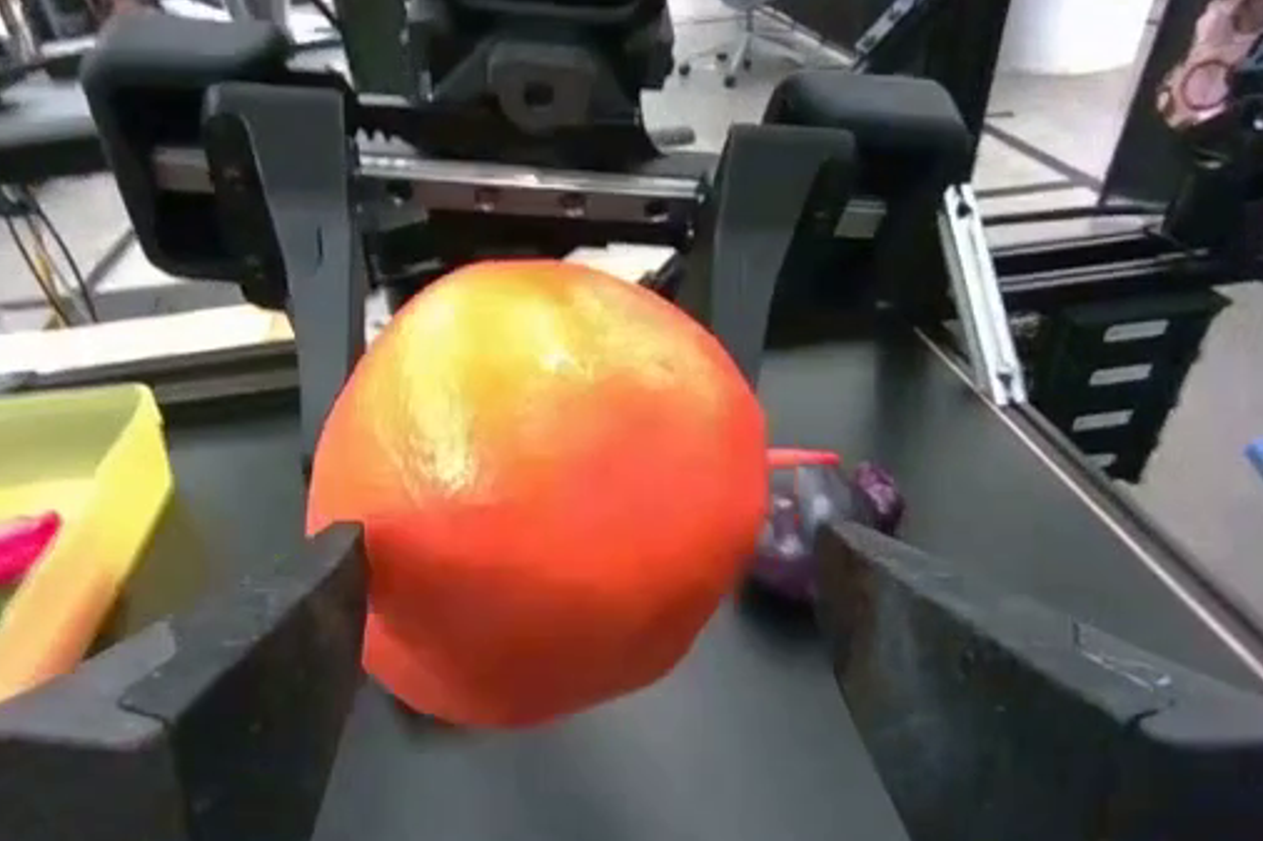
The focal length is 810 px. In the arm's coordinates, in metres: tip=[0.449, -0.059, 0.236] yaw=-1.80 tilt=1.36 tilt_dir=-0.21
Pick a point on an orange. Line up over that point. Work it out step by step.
Orange: pixel (540, 485)
Going straight down, the gripper lands at: (596, 552)
Offset right in the image: about -0.006 m
Offset up in the image: about 0.000 m
Image right, in the arm's axes = (cos(yaw), sin(yaw)) = (cos(-1.80), sin(-1.80)) = (-0.227, -0.974)
Image up, in the arm's axes = (-sin(yaw), cos(yaw)) = (0.974, -0.227)
Move = offset right * image right + offset up * image up = -0.006 * (-0.227, -0.974) + 0.000 * (0.974, -0.227) = (0.001, 0.006) m
Target = tip + move = (0.449, -0.059) + (0.001, 0.006) = (0.450, -0.053) m
Length of the move = sqrt(0.001^2 + 0.006^2) = 0.006 m
Lined up already (within 0.02 m)? 0.006 < 0.02, so yes
